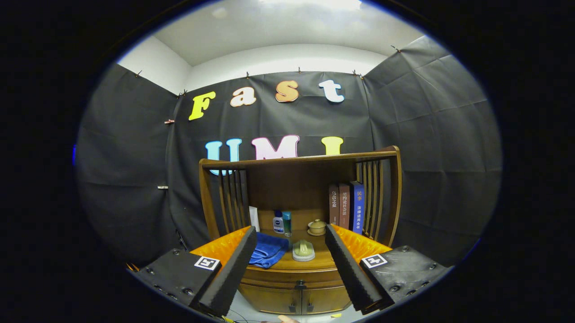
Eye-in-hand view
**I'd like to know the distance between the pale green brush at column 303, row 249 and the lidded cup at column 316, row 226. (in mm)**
180 mm.

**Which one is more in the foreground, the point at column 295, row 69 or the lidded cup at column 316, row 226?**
The lidded cup at column 316, row 226.

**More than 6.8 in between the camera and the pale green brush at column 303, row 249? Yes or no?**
Yes.

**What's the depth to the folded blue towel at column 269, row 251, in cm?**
39.4 cm.

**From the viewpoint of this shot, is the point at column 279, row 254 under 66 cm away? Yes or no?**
Yes.

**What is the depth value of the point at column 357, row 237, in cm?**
10.3 cm.

